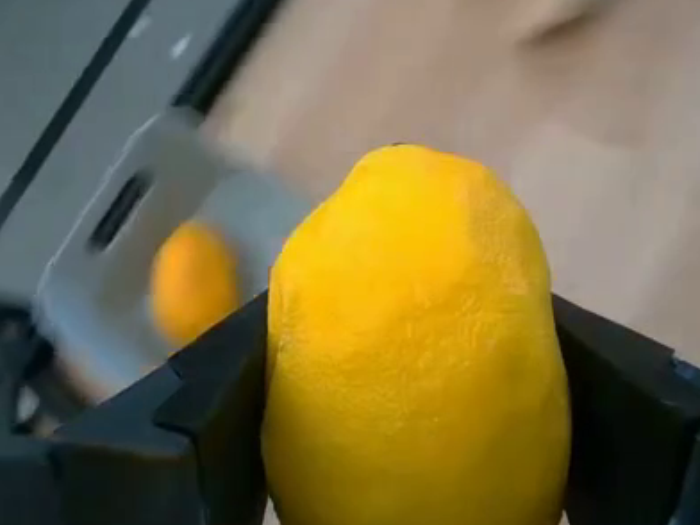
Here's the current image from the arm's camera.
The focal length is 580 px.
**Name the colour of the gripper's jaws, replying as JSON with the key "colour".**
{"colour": "black"}

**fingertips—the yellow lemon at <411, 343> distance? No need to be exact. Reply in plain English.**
My estimate: 38 mm.

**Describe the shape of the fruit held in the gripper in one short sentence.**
The held fruit is a rounded oval that narrows to a blunt end.

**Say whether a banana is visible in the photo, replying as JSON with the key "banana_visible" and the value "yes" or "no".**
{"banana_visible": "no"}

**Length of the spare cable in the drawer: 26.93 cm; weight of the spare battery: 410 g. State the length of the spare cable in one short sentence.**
The spare cable is 26.93 cm long.

